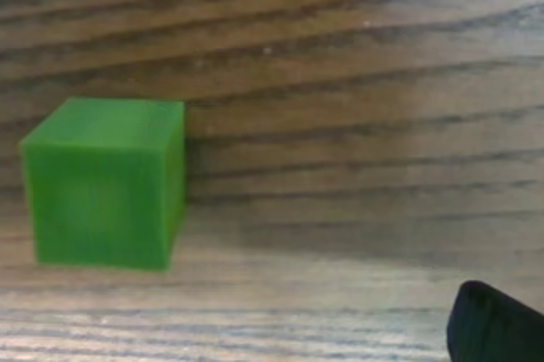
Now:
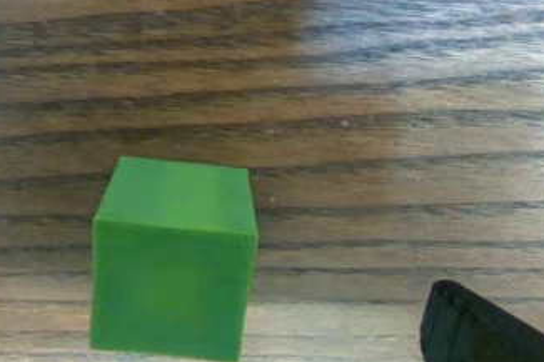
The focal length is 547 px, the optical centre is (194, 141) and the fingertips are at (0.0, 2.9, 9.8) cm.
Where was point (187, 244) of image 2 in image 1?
[104, 162]
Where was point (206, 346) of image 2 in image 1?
[131, 254]
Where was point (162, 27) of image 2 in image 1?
out of view
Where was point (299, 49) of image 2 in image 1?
out of view
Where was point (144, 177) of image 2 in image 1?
[81, 112]
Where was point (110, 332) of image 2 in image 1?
[50, 246]
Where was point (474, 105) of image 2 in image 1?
[392, 22]
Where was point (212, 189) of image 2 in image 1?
[139, 117]
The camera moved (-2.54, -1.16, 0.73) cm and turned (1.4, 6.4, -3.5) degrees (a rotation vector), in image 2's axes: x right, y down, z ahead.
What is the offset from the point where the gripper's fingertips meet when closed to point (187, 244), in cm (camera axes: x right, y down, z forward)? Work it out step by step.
Same point in image 1: (104, 162)
Lens distortion: small
Corrected for the turn = (104, 162) rotated by (-1.4, -6.4, 3.5) degrees = (38, 169)
Parallax in x = 38 - 187 = -149 px
Pixels from centre = 38 - 194 = -156 px
Depth = (focal length * move right - pixels from centre * move ahead) / parallax = (547 * (-2.54) - (-156) * 0.73) / (-149) = (-1389.38 - (-113.88)) / (-149) = -1275.5 / (-149) = 8.6 cm
Right of the camera = (x - centre x) * depth / focal length = (187 - 194) * 8.6 / 547 = -0.1 cm
Down from the camera = (y - centre y) * depth / focal length = (244 - 141) * 8.6 / 547 = 1.6 cm
From the fingertips = (right, down, depth) - fingertips = (-0.1, 1.6, 8.6) - (0.0, 2.9, 9.8) = (-0.1, -1.3, -1.2) cm
Between the fingers? maybe
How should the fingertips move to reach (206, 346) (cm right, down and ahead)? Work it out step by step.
Same point in image 1: (131, 254)
Lens distortion: small
Corrected for the turn = (131, 254) rotated by (-1.4, -6.4, 3.5) degrees = (60, 264)
Parallax in x = 60 - 206 = -146 px
Pixels from centre = 60 - 194 = -134 px
Depth = (focal length * move right - pixels from centre * move ahead) / parallax = (547 * (-2.54) - (-134) * 0.73) / (-146) = (-1389.38 - (-97.82)) / (-146) = -1291.56 / (-146) = 8.8 cm
Right of the camera = (x - centre x) * depth / focal length = (206 - 194) * 8.8 / 547 = 0.2 cm
Down from the camera = (y - centre y) * depth / focal length = (346 - 141) * 8.8 / 547 = 3.3 cm
From the fingertips = (right, down, depth) - fingertips = (0.2, 3.3, 8.8) - (0.0, 2.9, 9.8) = (0.2, 0.4, -1.0) cm
Between the fingers? yes
